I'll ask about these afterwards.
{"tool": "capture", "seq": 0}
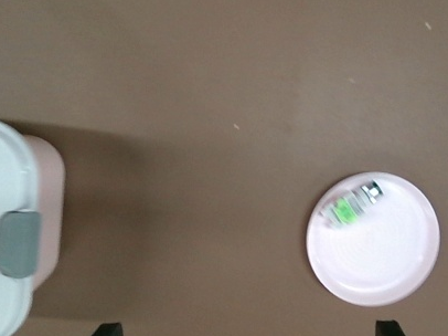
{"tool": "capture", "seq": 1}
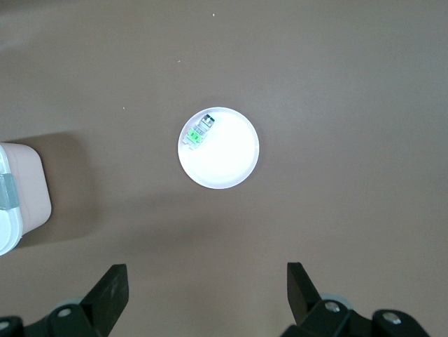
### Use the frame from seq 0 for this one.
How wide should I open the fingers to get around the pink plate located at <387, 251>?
Around 0.186 m

